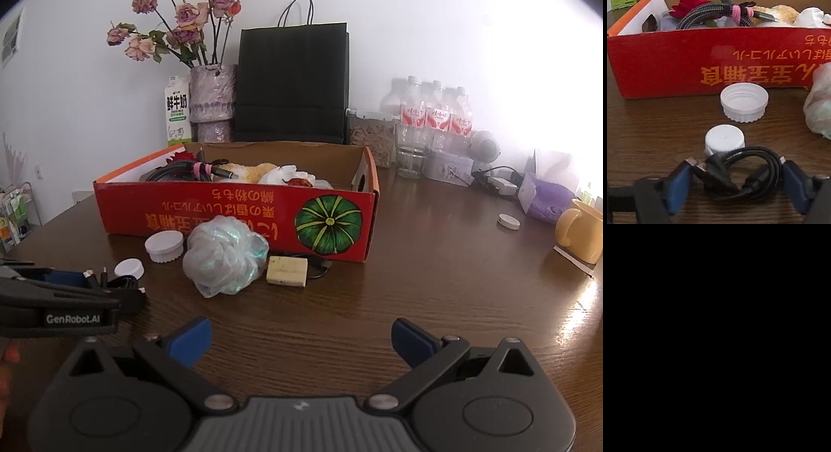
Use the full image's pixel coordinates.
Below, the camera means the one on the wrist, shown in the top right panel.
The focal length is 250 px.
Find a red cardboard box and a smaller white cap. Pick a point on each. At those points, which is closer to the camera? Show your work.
Red cardboard box: at (661, 64), depth ≈ 21.8 cm
Smaller white cap: at (725, 138), depth ≈ 18.7 cm
Depths: 18.7 < 21.8
Answer: smaller white cap
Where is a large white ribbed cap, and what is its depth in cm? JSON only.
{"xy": [743, 103], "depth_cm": 21.2}
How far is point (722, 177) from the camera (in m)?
0.14
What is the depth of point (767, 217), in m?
0.14
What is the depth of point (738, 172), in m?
0.17
